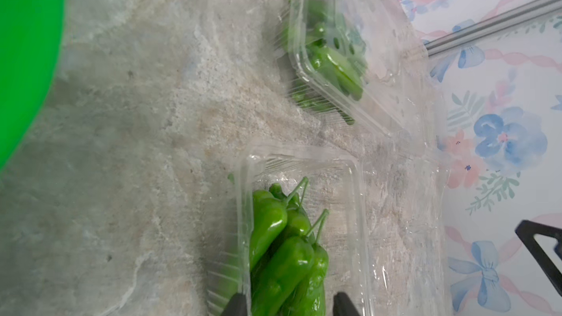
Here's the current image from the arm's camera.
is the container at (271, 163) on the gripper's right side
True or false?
False
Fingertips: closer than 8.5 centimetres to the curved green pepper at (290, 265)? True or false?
True
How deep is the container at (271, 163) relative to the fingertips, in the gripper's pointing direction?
13.4 centimetres
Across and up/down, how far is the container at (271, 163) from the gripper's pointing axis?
Left: 1.6 centimetres, then down: 2.1 centimetres
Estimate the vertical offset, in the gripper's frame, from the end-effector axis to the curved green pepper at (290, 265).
Down: 3.5 centimetres
